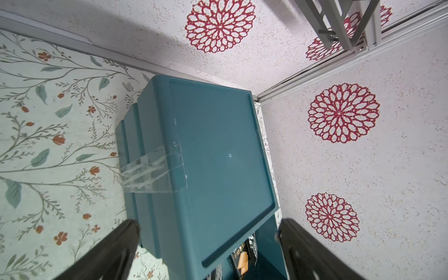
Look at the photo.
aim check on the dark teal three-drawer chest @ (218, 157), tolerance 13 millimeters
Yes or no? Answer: No.
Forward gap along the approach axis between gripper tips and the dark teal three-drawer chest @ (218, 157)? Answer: It's 4.4 inches.
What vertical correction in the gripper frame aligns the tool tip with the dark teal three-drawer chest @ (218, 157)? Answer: The gripper should go 1.0 inches down.
